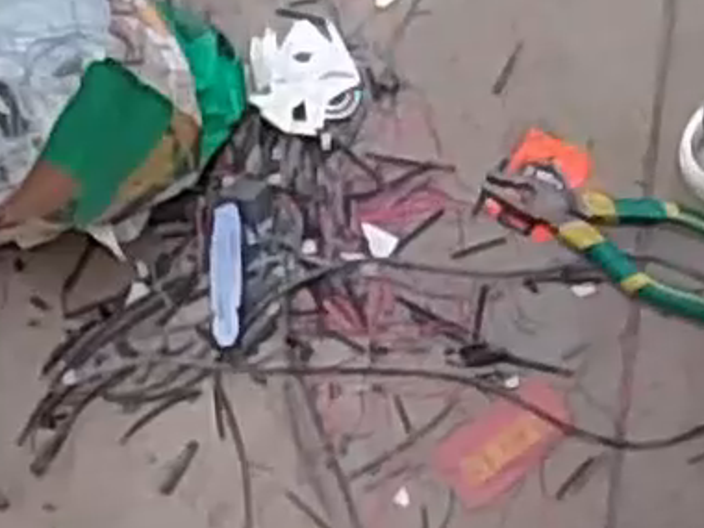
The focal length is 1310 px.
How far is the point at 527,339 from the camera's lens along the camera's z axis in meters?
0.851

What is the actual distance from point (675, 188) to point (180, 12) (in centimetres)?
35.9

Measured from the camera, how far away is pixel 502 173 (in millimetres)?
877

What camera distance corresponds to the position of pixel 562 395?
32.94 inches

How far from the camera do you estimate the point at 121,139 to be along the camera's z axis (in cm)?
73.6

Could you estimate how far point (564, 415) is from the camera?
0.832 meters

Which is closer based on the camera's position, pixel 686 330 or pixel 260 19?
pixel 686 330

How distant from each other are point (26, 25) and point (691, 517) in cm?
55.0

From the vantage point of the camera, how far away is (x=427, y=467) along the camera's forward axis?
84.4cm

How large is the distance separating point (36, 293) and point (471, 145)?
309 millimetres

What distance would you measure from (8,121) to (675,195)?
447 millimetres

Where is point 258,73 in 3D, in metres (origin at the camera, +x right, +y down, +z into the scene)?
(-0.062, -0.131, 0.922)

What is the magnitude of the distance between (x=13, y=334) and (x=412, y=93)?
0.311 metres

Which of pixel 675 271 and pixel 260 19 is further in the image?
pixel 260 19

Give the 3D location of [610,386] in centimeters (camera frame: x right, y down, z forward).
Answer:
(16.7, 7.9, 83.2)

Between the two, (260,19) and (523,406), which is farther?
(260,19)

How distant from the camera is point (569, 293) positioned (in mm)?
851

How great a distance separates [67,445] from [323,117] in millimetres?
274

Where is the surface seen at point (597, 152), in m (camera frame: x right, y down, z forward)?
(0.166, -0.076, 0.874)

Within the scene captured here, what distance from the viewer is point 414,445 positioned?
84.9cm

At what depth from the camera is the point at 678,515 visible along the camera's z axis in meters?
0.807
